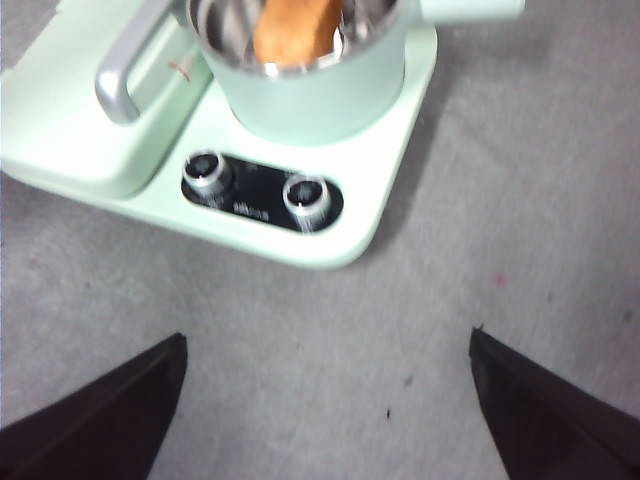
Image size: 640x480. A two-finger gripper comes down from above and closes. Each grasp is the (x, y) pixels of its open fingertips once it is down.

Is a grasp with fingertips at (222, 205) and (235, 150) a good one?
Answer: No

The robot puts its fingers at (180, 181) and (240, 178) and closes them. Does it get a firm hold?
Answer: Yes

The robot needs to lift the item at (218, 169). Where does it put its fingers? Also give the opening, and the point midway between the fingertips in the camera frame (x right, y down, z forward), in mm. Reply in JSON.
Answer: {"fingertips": [[179, 167], [240, 190]], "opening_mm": 58, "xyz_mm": [-93, -47, 355]}

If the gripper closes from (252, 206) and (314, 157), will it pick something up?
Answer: No

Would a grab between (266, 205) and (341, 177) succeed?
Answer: Yes

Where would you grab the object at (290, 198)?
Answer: [[274, 215], [342, 191]]

